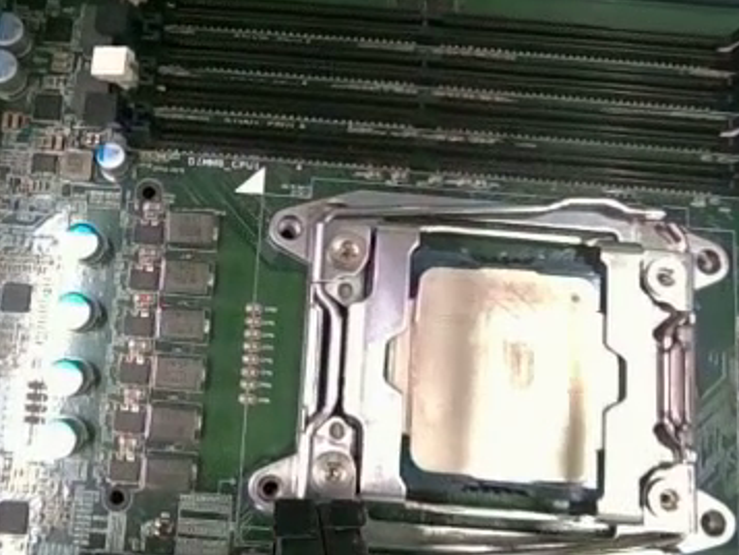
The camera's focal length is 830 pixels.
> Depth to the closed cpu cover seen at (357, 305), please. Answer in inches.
Approximately 7.0in
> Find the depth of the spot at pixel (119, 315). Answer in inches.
Approximately 6.9in
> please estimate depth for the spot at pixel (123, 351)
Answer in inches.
Approximately 6.8in
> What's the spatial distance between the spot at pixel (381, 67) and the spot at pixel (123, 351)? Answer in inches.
Approximately 3.4in
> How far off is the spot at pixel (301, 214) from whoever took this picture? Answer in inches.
Approximately 7.1in
